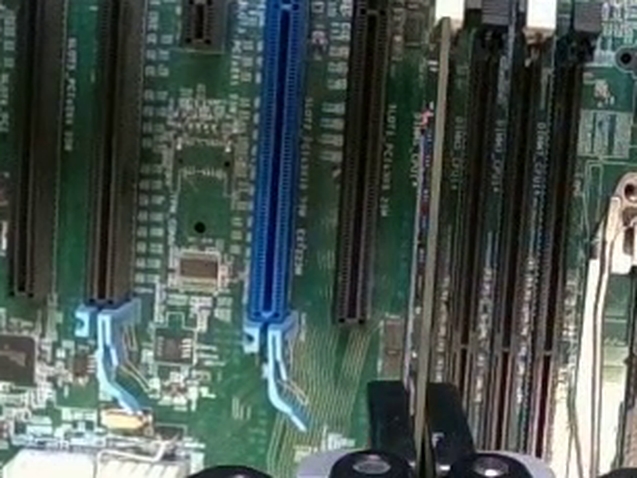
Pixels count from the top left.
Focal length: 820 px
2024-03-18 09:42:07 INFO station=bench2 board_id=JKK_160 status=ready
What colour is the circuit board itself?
The circuit board is green.
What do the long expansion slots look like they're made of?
They look like they're made of plastic.
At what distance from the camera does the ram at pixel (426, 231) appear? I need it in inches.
7.9
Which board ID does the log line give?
JKK_160
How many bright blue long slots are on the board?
Just one
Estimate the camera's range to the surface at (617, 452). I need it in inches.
8.1
